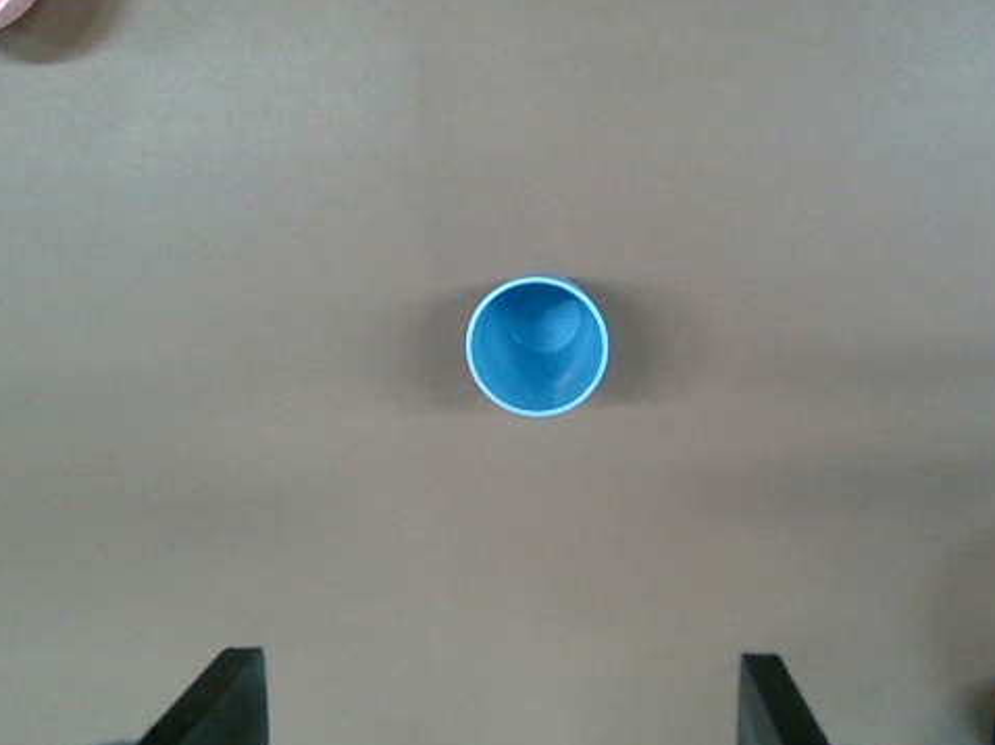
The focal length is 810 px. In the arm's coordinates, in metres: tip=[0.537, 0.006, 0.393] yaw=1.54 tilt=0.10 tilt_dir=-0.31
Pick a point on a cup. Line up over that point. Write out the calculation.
Cup: at (538, 336)
Going straight down, the gripper lands at: (557, 346)
Error right in the picture ≈ -0.013 m
Error up in the picture ≈ 0.008 m
Picture right, in the arm's axes = (cos(yaw), sin(yaw)) = (cos(1.54), sin(1.54)) = (0.031, 1.000)
Picture up, in the arm's axes = (-sin(yaw), cos(yaw)) = (-1.000, 0.031)
Move = error right · picture right + error up · picture up = -0.013 · (0.031, 1.000) + 0.008 · (-1.000, 0.031) = (-0.008, -0.013) m
Goal = tip + move = (0.537, 0.006) + (-0.008, -0.013) = (0.529, -0.007) m
Length of the move = √((-0.008)² + (-0.013)²) = 0.015 m
Lined up already (within 0.02 m)? 0.015 < 0.02, so yes
